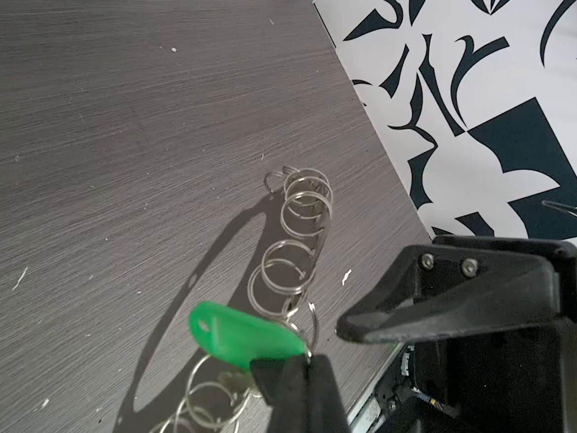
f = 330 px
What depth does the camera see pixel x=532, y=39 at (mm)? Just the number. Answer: 546
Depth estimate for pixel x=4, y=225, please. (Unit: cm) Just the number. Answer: 36.3
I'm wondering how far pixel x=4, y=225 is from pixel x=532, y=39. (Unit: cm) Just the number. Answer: 80.8
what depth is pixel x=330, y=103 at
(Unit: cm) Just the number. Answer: 70.3
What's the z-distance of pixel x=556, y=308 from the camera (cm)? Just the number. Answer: 12.2
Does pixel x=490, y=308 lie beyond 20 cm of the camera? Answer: No
